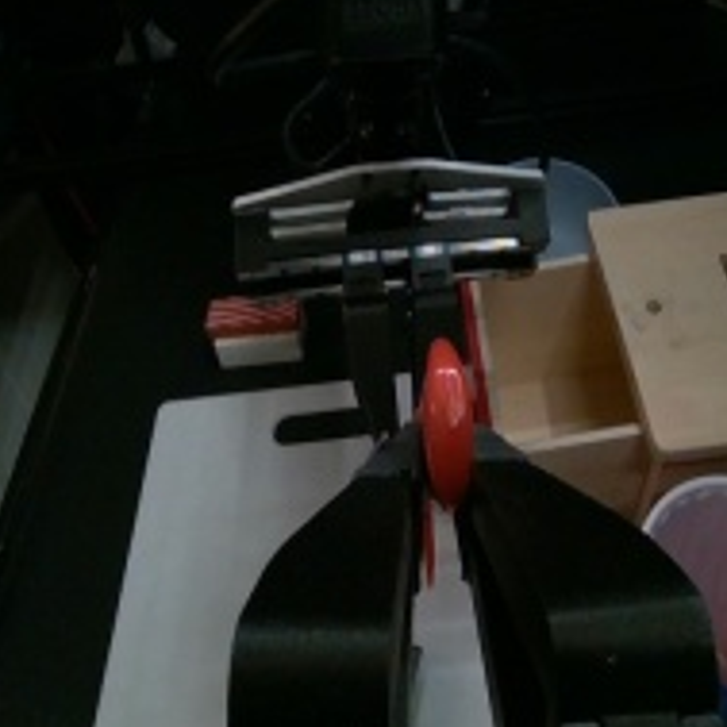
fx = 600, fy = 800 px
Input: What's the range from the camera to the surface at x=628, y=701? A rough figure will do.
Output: 68mm
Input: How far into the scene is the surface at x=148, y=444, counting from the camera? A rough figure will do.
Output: 418mm
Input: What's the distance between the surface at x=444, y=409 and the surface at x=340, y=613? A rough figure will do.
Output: 40mm
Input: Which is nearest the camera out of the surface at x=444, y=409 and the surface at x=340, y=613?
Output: the surface at x=340, y=613
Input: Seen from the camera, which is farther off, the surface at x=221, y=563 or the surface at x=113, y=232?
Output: the surface at x=113, y=232
